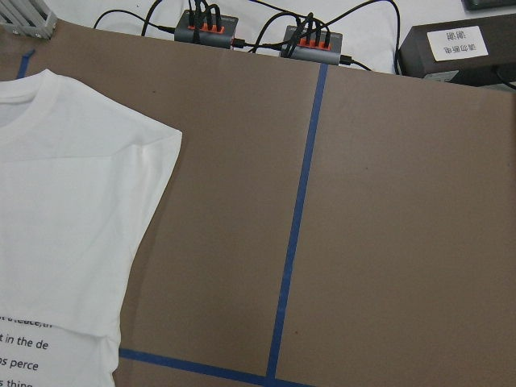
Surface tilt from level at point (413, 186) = 0°
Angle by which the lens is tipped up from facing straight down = 13°
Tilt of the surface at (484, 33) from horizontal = 0°
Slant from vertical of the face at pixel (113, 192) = 80°
